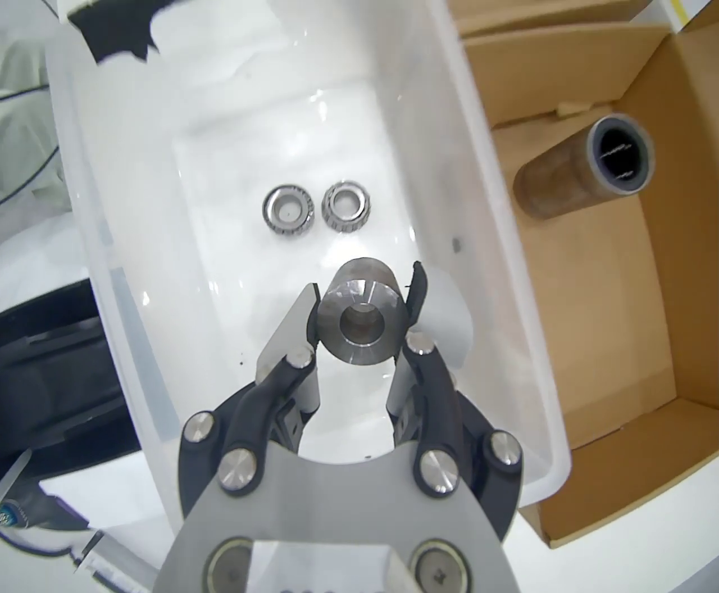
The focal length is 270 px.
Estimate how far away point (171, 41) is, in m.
0.14
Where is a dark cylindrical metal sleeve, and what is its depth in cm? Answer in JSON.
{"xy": [597, 149], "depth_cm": 14.6}
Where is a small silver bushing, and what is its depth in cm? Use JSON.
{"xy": [353, 303], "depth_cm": 11.1}
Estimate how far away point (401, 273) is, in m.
0.21
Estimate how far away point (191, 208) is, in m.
0.21
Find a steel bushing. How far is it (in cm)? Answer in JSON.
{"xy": [345, 204], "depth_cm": 20.5}
